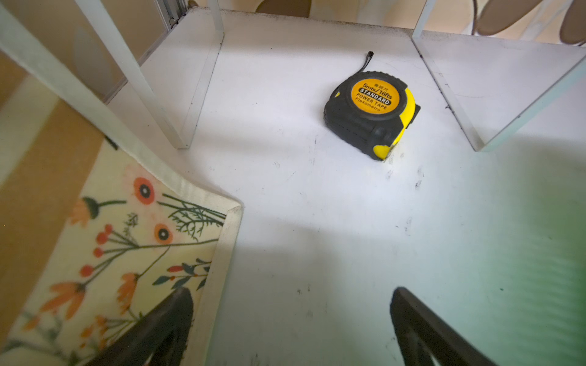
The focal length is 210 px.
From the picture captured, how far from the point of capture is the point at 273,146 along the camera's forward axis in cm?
19.3

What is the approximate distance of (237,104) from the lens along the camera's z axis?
0.221 meters

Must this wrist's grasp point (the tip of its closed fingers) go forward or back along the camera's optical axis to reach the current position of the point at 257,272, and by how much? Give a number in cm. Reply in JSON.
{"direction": "forward", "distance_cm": 4.5}

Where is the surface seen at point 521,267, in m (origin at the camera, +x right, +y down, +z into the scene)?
(0.161, 0.056, 0.144)

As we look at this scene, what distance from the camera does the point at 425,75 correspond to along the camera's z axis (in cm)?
25.8

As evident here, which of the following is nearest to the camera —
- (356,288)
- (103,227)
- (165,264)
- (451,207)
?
(103,227)

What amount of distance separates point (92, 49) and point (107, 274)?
0.320m

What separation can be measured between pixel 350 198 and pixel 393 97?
90 millimetres

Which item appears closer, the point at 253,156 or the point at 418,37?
the point at 253,156

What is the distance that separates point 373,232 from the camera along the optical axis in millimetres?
154

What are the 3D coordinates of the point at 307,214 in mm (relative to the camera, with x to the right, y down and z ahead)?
(12, 23, 160)

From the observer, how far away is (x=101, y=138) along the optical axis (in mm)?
87

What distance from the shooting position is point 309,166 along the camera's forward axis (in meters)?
0.182

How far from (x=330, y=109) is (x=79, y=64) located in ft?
1.018

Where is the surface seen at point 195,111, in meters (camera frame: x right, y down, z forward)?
(-0.102, -0.070, 0.214)

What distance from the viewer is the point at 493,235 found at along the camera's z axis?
0.155 m

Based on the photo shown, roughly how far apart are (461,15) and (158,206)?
0.477m

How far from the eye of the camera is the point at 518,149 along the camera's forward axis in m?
0.199

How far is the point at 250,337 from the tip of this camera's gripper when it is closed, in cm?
5.1

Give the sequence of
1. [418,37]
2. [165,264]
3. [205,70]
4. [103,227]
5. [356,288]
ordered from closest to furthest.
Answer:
[103,227], [165,264], [356,288], [205,70], [418,37]

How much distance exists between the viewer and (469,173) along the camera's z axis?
0.601ft

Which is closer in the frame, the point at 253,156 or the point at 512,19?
the point at 253,156

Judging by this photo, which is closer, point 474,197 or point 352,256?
point 352,256

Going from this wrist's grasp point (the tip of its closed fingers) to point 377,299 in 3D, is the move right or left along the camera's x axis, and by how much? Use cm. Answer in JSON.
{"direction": "right", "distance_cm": 5.6}

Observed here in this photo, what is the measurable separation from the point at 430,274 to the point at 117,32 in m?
0.237

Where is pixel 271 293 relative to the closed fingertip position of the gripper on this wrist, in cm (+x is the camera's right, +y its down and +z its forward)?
(-1.3, 1.6, 3.9)

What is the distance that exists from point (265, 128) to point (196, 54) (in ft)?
0.522
